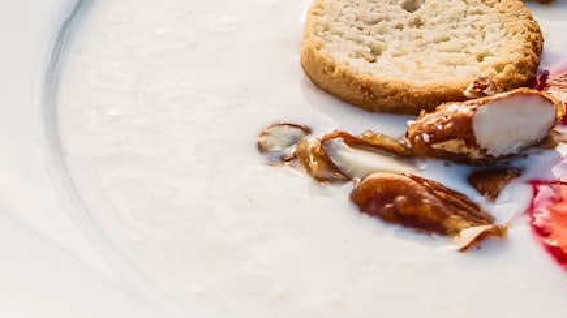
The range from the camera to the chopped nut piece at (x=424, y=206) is 29.7 cm.
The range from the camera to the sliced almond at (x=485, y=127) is 30.6 cm.
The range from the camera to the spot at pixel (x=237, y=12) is 34.0 cm.
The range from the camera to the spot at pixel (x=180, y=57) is 32.9 cm.
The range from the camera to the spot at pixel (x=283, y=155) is 31.0 cm.
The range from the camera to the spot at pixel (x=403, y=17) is 33.9 cm.
